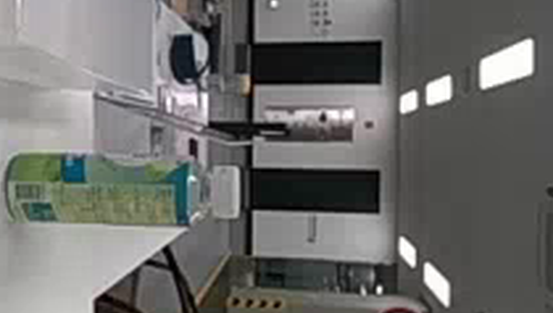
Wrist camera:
Q: How far into the scene is the surface at (x=259, y=174), counting from the camera? Answer in cm. A rough figure will do. Spell it out.
A: Eight hundred forty centimetres.
Q: Find the depth of the surface at (x=501, y=98). Answer in cm. A rough figure will do. Spell it out.
A: Four hundred ninety-six centimetres.
Q: Please report the distance between the lens and the surface at (x=190, y=193). Answer in cm. A rough figure will do. Spell it out.
A: Forty-two centimetres.
Q: Work out how far the surface at (x=90, y=309) is from the camera's viewpoint. Answer in cm. A rough figure will do. Spell it out.
A: Sixty-two centimetres.
